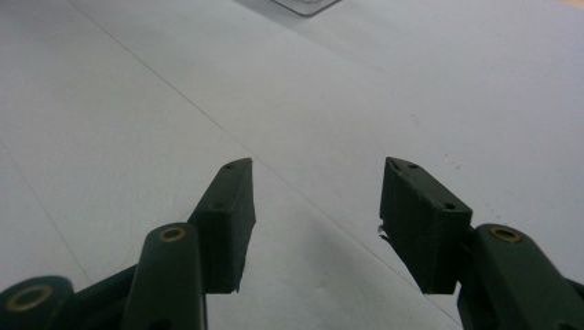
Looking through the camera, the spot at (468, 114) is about 184 mm away.
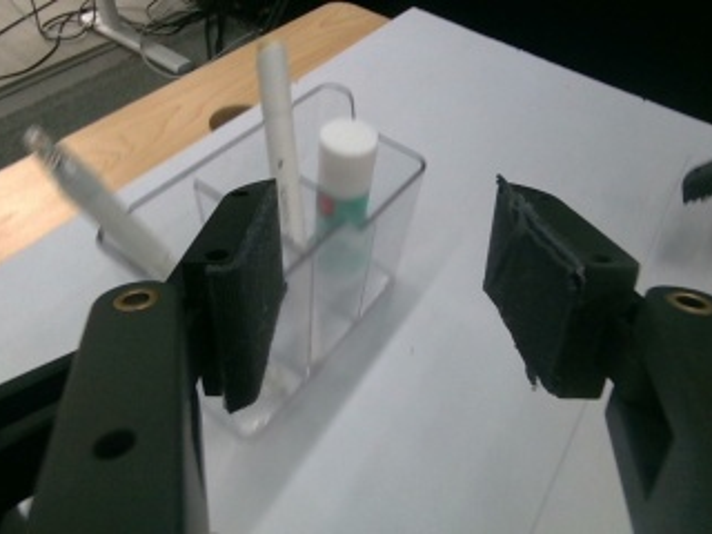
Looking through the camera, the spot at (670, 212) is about 343 mm away.
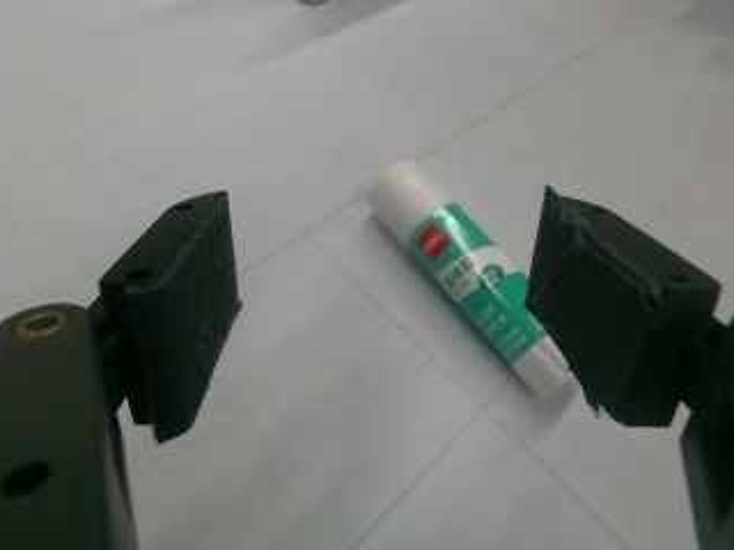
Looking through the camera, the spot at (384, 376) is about 167 mm away.
